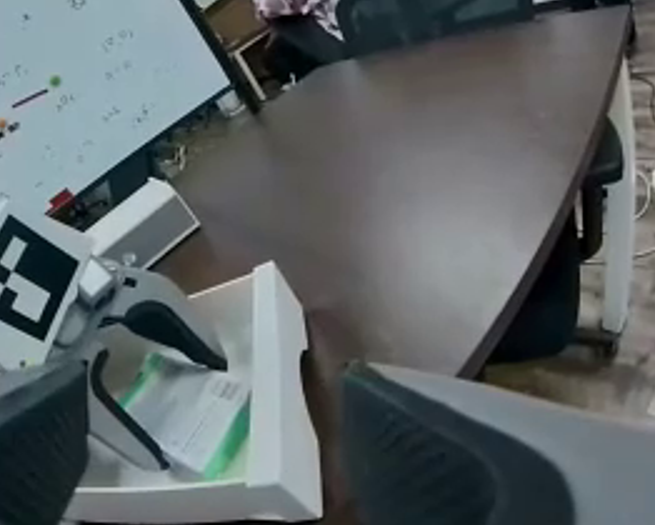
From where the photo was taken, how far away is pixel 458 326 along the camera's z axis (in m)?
0.277

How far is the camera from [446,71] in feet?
2.008

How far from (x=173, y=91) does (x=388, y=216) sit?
86.1 centimetres

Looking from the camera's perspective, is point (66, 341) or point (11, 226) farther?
point (66, 341)

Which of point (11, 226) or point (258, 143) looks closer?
point (11, 226)

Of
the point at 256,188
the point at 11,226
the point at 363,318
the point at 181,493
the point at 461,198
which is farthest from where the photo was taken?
the point at 256,188

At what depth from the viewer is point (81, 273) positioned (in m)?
0.188

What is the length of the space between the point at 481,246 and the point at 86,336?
0.990 feet

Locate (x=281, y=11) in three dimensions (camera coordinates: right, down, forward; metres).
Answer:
(-0.131, -0.958, 1.251)

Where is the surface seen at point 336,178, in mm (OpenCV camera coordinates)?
(14, -111, 506)

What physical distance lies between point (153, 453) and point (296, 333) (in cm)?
13.2

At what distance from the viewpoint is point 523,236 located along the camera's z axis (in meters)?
0.307

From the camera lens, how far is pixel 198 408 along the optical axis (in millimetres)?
263

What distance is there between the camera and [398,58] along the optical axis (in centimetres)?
78.3

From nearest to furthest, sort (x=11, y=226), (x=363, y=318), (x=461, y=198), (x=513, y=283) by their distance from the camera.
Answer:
1. (x=11, y=226)
2. (x=513, y=283)
3. (x=363, y=318)
4. (x=461, y=198)

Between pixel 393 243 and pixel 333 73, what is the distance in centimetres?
73.0

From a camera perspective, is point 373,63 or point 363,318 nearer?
point 363,318

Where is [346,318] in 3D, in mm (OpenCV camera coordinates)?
(16, 46, 325)

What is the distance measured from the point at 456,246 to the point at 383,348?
0.109 metres

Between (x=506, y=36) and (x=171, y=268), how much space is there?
696 millimetres

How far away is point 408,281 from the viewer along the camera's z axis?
1.071ft

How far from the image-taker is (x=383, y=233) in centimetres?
38.4

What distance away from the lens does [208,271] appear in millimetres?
465
